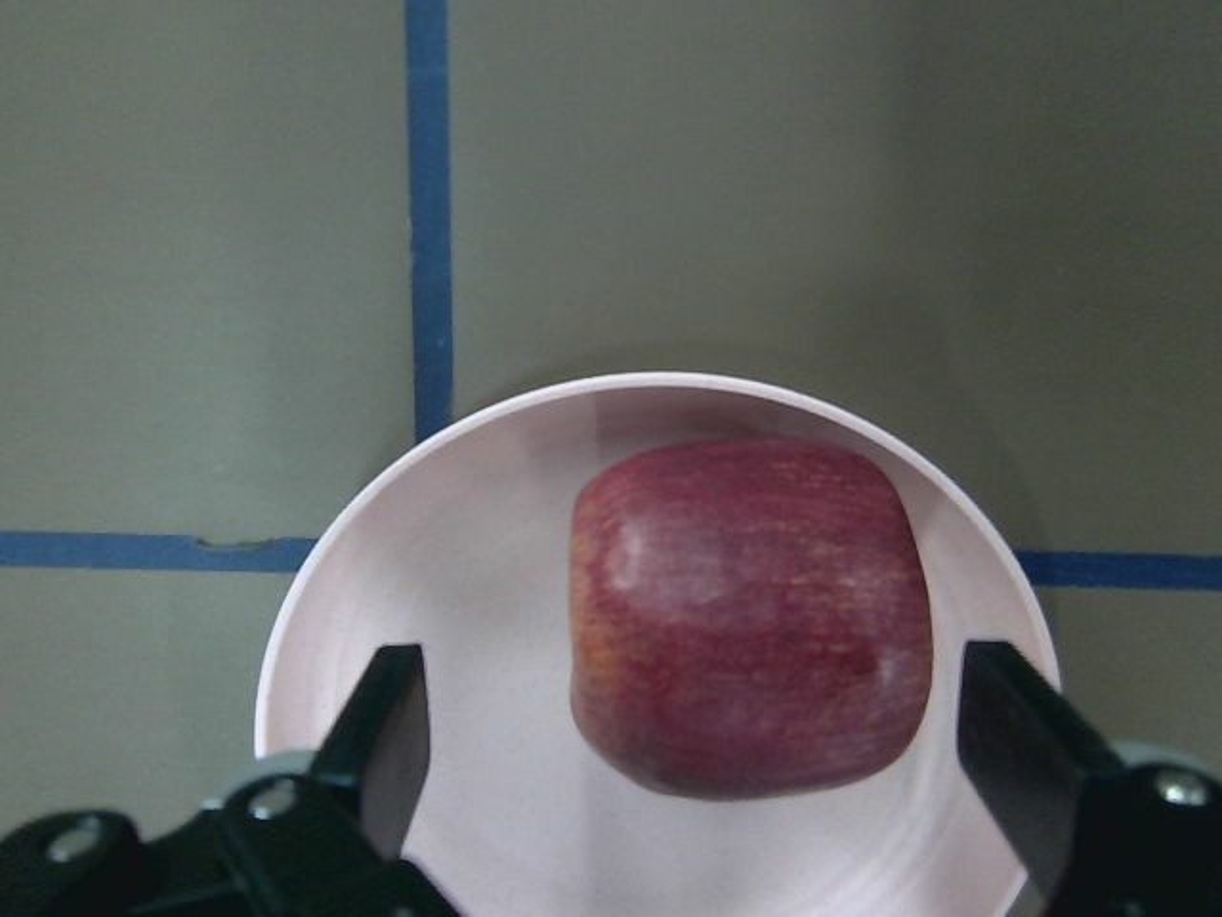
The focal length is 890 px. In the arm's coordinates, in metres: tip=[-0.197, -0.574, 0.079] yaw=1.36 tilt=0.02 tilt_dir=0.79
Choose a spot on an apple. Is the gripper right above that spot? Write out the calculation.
Apple: pixel (753, 635)
Spot straight below the gripper: (690, 671)
Error right in the picture ≈ 0.010 m
Error up in the picture ≈ 0.008 m
Picture right, in the arm's axes = (cos(yaw), sin(yaw)) = (cos(1.36), sin(1.36)) = (0.209, 0.978)
Picture up, in the arm's axes = (-sin(yaw), cos(yaw)) = (-0.978, 0.209)
Move = error right · picture right + error up · picture up = 0.010 · (0.209, 0.978) + 0.008 · (-0.978, 0.209) = (-0.006, 0.011) m
Goal = tip + move = (-0.197, -0.574) + (-0.006, 0.011) = (-0.203, -0.563) m
Length of the move = √((-0.006)² + 0.011²) = 0.013 m
Lined up (within 0.02 m)? 0.013 < 0.02, so yes
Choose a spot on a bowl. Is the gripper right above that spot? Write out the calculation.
Bowl: pixel (447, 554)
Spot straight below the gripper: (690, 671)
Error right in the picture ≈ -0.057 m
Error up in the picture ≈ 0.001 m
Picture right, in the arm's axes = (cos(yaw), sin(yaw)) = (cos(1.36), sin(1.36)) = (0.209, 0.978)
Picture up, in the arm's axes = (-sin(yaw), cos(yaw)) = (-0.978, 0.209)
Move = error right · picture right + error up · picture up = -0.057 · (0.209, 0.978) + 0.001 · (-0.978, 0.209) = (-0.013, -0.056) m
Goal = tip + move = (-0.197, -0.574) + (-0.013, -0.056) = (-0.210, -0.630) m
Length of the move = √((-0.013)² + (-0.056)²) = 0.057 m
Lined up (within 0.02 m)? 0.057 ≥ 0.02, so no
